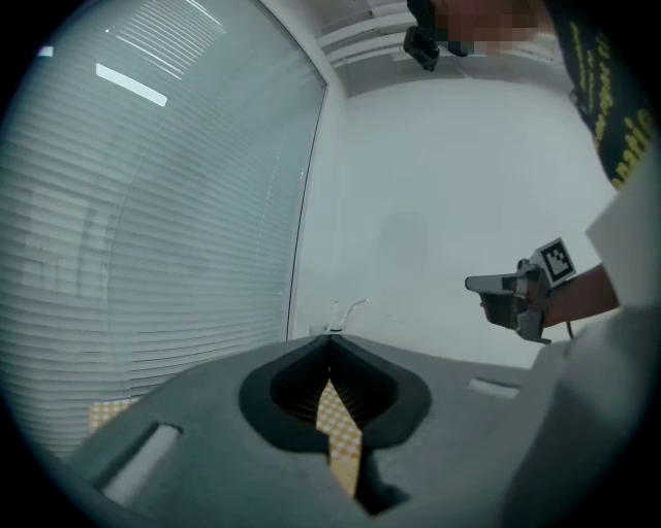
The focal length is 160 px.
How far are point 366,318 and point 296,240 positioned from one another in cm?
49.0

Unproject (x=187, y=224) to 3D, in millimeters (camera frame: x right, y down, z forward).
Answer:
(-329, -86, 279)

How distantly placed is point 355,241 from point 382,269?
0.201 m

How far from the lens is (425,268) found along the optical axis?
632 mm

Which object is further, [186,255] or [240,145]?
[240,145]

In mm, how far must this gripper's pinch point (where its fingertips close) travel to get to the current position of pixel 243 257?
417

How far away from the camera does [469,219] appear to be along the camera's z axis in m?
0.550

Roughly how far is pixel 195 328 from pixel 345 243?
722mm

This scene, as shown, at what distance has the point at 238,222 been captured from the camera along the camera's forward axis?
0.401 meters

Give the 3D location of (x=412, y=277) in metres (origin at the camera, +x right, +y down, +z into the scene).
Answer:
(0.370, 0.075, 0.653)

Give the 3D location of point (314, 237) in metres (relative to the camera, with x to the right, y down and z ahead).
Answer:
(-0.071, -0.106, 0.684)

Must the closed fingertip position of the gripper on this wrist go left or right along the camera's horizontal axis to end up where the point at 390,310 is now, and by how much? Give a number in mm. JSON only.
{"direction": "right", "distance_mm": 273}

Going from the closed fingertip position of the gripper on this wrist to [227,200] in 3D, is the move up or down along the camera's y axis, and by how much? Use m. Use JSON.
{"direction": "up", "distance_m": 0.220}

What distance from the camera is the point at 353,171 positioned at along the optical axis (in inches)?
33.78

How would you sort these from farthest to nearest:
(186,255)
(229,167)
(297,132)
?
(297,132) > (229,167) > (186,255)

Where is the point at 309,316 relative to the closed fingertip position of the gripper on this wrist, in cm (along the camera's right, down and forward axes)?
(-10.1, 18.9, 55.1)

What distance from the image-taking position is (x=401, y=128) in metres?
0.742

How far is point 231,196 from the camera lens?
0.374 metres

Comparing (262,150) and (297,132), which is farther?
(297,132)

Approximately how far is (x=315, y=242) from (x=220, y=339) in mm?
514

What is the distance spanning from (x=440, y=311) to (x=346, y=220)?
2.135ft

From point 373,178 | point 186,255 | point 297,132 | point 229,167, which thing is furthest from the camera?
point 373,178

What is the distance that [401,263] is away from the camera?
68.3 cm

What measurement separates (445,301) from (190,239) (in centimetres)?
89.9

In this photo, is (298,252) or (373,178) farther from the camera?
(373,178)

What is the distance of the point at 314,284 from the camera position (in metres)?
0.693

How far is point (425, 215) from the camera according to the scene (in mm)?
652
